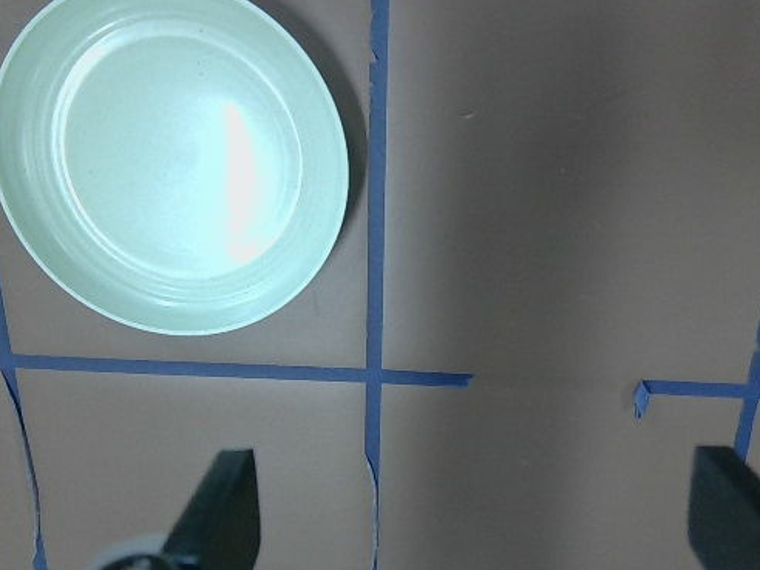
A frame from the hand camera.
**Question:** Whether the plate @ 169,156 is to the gripper's right. Return JSON.
**Answer:** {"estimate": false}

**Question:** camera to the plate @ 169,156 distance pls
Give it in centimetres. Return JSON.
**Answer:** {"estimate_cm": 40.7}

**Question:** Which way, up or down in its own camera frame, should the end effector shift to point directly at the plate @ 169,156? Return JSON.
**Answer:** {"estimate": "up"}

